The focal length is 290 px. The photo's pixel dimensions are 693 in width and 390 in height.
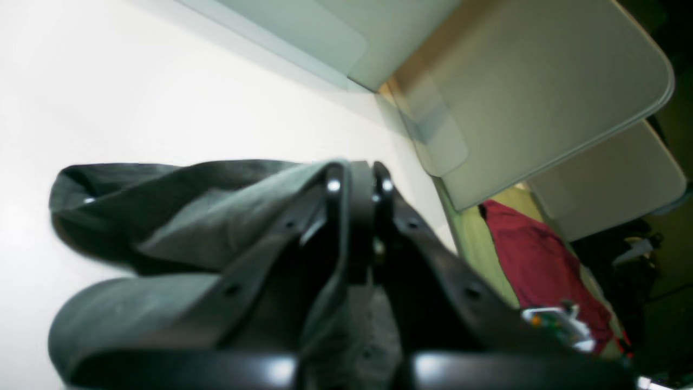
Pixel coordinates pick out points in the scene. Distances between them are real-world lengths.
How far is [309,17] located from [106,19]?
326mm

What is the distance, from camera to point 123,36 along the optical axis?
13.82 inches

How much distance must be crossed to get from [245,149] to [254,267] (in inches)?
13.49

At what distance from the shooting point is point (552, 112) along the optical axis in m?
0.583

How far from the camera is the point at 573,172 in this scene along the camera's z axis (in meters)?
1.203

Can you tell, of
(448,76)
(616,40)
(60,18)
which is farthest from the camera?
(448,76)

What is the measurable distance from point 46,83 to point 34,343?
0.770ft

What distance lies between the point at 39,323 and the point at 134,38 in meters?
0.329

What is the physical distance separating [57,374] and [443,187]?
2.252 feet

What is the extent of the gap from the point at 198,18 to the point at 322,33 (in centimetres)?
23.0

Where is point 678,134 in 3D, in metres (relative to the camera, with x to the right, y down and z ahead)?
(2.460, -0.483, 2.168)

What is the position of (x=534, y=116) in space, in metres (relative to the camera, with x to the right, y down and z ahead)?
(0.376, -0.168, 0.605)

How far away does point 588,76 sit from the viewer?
1.786ft

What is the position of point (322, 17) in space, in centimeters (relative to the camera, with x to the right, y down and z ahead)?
(-5.7, -34.6, 56.0)

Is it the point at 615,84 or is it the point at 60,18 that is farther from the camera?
the point at 615,84

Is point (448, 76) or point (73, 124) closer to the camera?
point (73, 124)

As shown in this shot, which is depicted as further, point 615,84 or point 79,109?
point 615,84

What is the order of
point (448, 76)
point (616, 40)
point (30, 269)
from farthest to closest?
point (448, 76)
point (616, 40)
point (30, 269)

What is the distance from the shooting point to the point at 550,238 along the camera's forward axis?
1.038 m

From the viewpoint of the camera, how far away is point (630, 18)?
0.509 metres

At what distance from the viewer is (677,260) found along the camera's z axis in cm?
212.1

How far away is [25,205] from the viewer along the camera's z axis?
22.3cm

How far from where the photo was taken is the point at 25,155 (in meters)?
0.238
